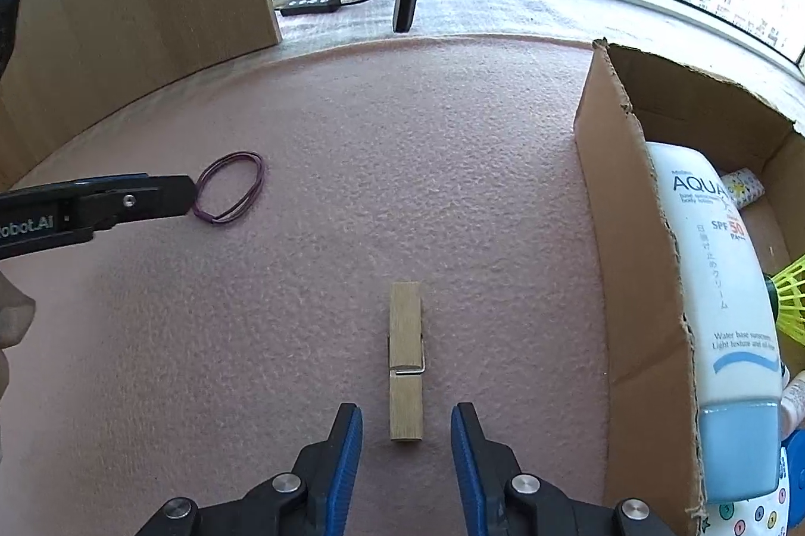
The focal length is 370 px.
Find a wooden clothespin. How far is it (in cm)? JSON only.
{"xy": [406, 362], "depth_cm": 13.7}
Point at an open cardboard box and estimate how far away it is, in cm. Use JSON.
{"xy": [612, 240], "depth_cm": 13.4}
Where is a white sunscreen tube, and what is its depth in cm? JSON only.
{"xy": [719, 294], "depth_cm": 8.5}
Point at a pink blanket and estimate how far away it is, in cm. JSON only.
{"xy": [403, 157], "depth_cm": 18.1}
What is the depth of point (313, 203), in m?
0.17
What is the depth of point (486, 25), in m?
0.24
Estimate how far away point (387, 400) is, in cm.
14.0
